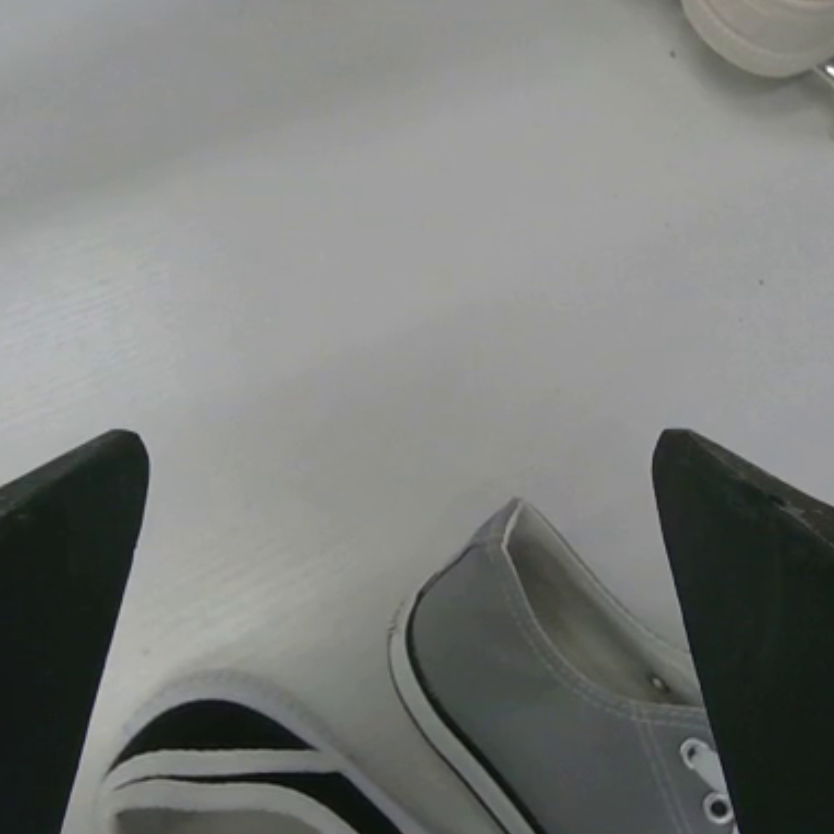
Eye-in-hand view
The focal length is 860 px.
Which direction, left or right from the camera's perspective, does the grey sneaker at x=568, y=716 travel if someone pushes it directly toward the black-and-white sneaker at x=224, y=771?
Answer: Left.
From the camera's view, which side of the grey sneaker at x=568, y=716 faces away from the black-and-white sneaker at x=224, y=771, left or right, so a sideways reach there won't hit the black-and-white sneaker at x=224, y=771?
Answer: Right.
